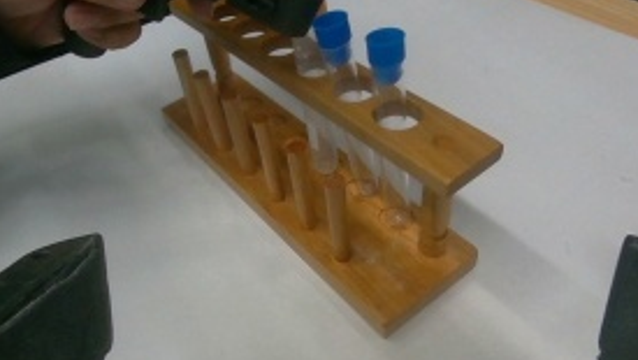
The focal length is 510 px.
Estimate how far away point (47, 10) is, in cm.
26.8
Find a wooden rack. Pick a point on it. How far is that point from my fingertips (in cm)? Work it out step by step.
Where the fingertips would meet: pixel (343, 254), depth: about 11.2 cm
Wooden rack: pixel (390, 265), depth: about 26.1 cm
Ahead = object depth - fingertip depth = 26.1 - 11.2 = 14.9 cm
Right of the fingertips: about 3.7 cm
Down from the fingertips: about 1.5 cm
Straight-line distance = sqrt(ahead^2 + right^2 + down^2) = sqrt(14.9^2 + 3.7^2 + 1.5^2) = 15.4 cm
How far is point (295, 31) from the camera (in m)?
0.23
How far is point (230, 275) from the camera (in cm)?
28.7
